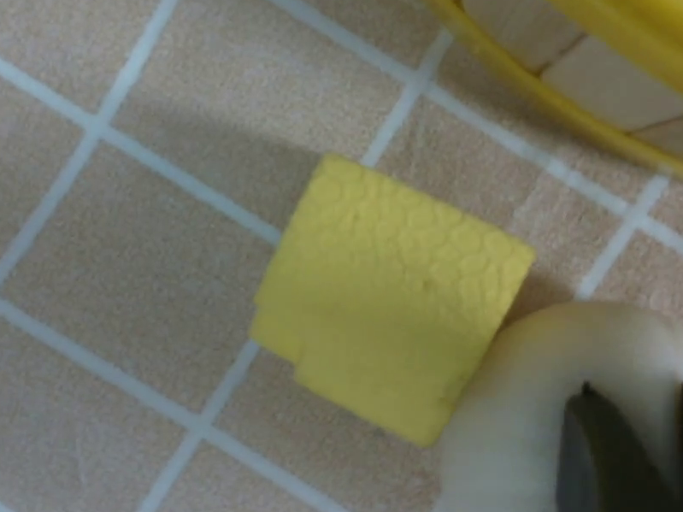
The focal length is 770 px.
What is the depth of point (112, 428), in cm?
17.5
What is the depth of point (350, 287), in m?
0.126
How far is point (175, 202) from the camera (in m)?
0.170
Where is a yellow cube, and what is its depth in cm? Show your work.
Location: (392, 280)
Edges: (279, 246), (485, 351)
Apparent size = √((485 − 279)² + (351 − 246)²) = 231 px
Physical size ≈ 3.7 cm
Depth = focal length × physical size / apparent size = 770 × 3.7 / 231 = 12.3 cm
